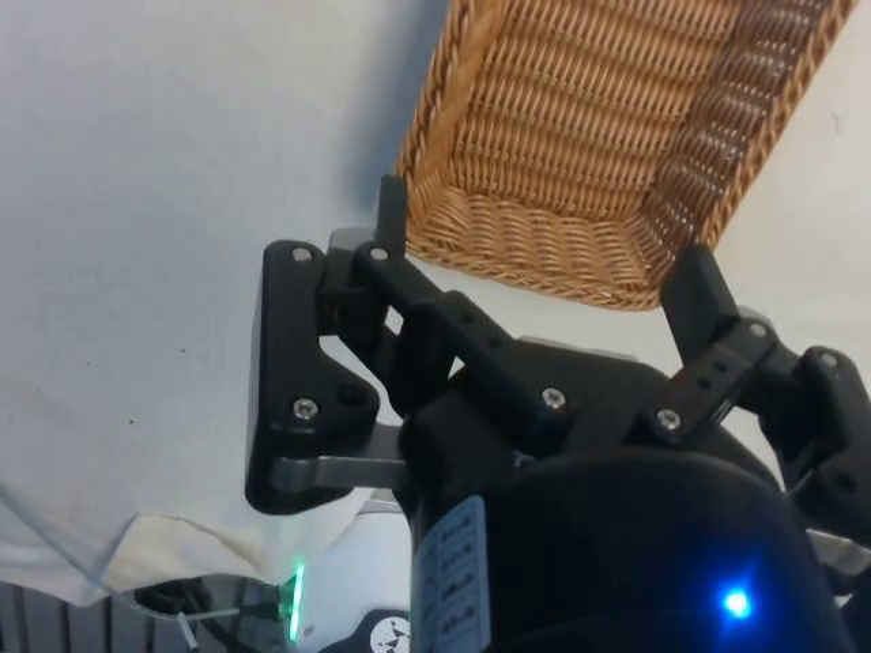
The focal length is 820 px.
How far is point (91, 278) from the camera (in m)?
0.566
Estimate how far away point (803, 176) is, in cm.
53.4
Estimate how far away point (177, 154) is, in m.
0.512
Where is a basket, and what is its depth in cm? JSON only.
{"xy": [598, 124], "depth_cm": 49.3}
